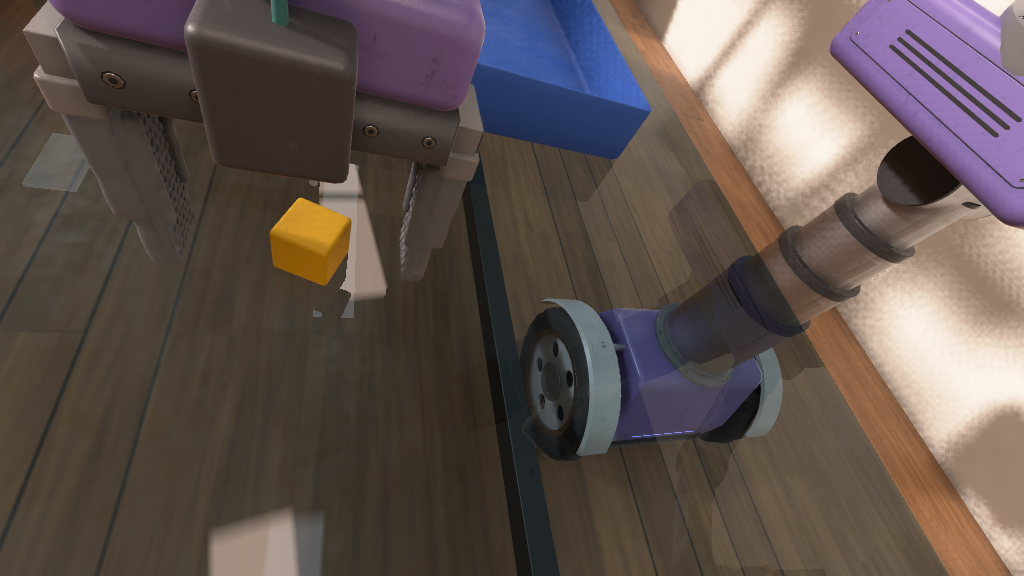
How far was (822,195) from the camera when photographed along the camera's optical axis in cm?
201.7

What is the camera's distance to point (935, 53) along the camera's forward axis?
0.415 metres

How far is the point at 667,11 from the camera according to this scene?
3.079 m

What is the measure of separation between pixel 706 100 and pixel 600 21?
269.6 cm

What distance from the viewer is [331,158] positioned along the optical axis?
0.109 m

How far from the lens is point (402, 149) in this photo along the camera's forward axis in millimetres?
136

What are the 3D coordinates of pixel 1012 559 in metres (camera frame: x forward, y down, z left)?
(1.399, 0.897, -1.654)

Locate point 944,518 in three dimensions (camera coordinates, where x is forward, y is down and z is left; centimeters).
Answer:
(143.1, 77.9, -146.2)

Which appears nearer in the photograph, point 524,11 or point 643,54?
point 524,11

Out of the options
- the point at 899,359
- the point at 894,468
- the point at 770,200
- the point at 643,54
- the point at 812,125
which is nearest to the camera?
the point at 894,468

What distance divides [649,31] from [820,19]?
132.8cm

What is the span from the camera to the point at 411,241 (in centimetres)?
19.1

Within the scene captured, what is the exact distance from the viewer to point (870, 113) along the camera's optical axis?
185.4 centimetres

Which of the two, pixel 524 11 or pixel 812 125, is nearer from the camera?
pixel 524 11

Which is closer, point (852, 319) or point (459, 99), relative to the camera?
point (459, 99)

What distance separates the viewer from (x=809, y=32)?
212.1 cm

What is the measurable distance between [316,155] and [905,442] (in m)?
2.200

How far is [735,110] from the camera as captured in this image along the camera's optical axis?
2.493 metres

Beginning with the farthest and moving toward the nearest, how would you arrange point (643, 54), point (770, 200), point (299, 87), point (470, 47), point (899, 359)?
1. point (643, 54)
2. point (770, 200)
3. point (899, 359)
4. point (470, 47)
5. point (299, 87)

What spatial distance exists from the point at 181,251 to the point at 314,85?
13.1 cm

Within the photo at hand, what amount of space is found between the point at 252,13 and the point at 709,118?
302.8 cm

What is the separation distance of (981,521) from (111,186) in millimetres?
2363

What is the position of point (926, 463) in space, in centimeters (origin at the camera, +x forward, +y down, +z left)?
(155.6, 64.5, -152.4)
